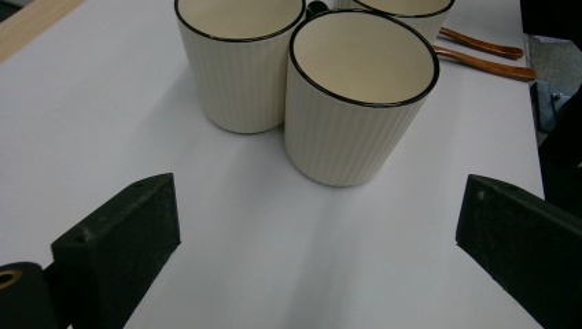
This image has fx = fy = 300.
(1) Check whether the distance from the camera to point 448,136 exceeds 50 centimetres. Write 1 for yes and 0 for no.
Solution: 0
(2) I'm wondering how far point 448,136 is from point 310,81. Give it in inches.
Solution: 6.9 inches.
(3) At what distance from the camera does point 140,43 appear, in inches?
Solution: 12.4 inches.
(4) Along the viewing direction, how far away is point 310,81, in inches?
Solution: 6.3 inches.
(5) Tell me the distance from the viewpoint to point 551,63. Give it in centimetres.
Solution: 152.7 centimetres.
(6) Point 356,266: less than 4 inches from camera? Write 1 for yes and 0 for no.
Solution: 0
